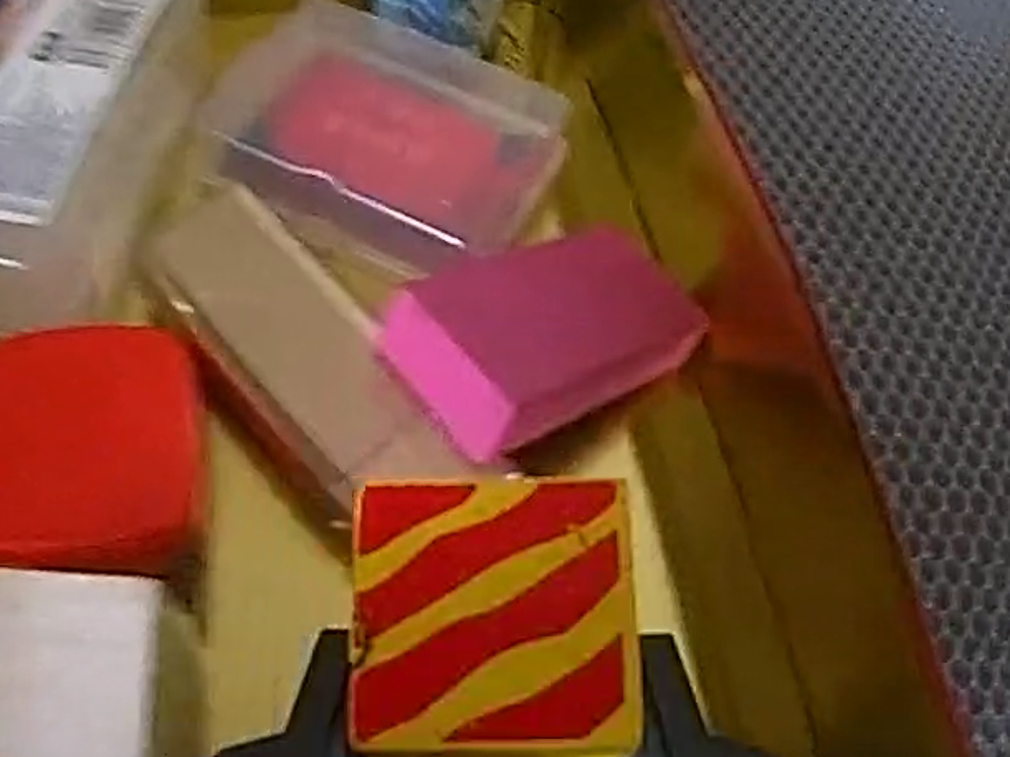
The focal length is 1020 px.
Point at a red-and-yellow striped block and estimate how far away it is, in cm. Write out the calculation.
Position in the image: (496, 622)
Edges: (352, 623), (635, 618)
Apparent size = √((635 - 352)² + (623 - 618)²) = 283 px
True size ≈ 2.9 cm
Distance = focal length × true size / apparent size = 1020 × 2.9 / 283 = 10.5 cm
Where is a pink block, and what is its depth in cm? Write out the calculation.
Position in the image: (538, 341)
Edges: (498, 252), (587, 418)
Apparent size = √((587 - 498)² + (418 - 252)²) = 188 px
True size ≈ 3.3 cm
Distance = focal length × true size / apparent size = 1020 × 3.3 / 188 = 17.9 cm
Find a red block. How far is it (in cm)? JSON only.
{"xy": [83, 448], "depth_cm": 16.1}
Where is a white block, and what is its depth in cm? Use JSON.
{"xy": [58, 688], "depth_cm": 12.8}
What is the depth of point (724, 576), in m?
0.18
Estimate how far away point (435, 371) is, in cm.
16.3
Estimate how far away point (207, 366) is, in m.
0.18
